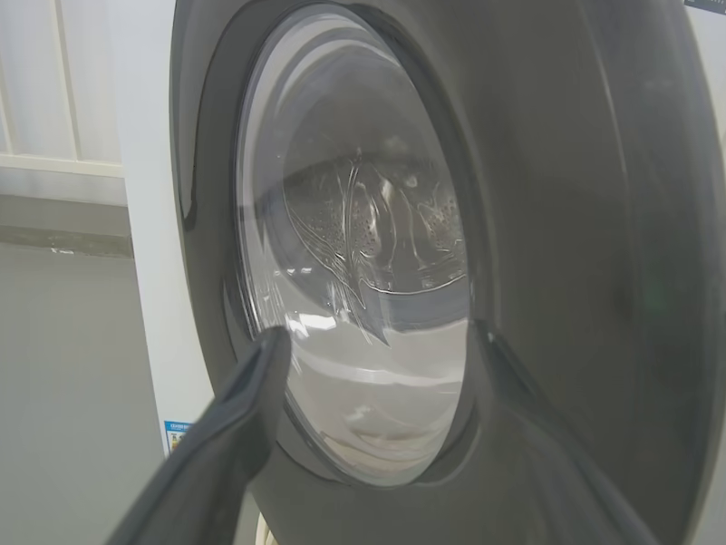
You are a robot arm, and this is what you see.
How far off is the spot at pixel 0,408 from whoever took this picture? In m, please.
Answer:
0.780 m
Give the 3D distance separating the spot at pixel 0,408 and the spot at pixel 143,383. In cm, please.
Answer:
22.3 cm
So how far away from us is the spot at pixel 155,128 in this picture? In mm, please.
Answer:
437 mm
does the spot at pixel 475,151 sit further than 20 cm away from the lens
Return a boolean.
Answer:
false
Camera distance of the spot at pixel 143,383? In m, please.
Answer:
0.859 m
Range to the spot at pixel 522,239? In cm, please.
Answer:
11.4 cm
